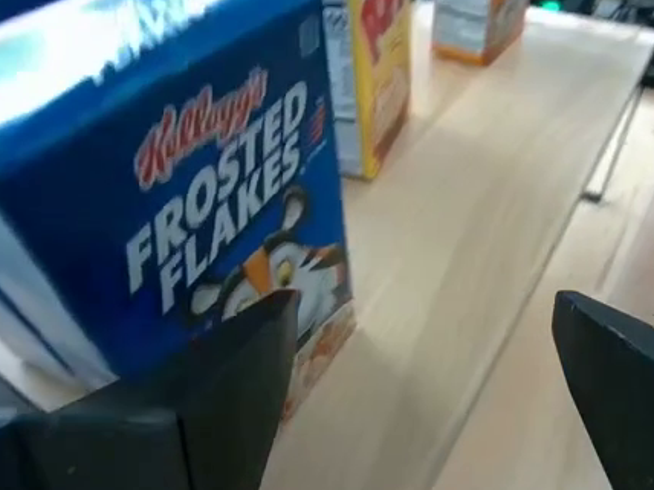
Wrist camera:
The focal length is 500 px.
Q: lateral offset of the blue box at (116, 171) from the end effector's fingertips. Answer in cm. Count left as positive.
5
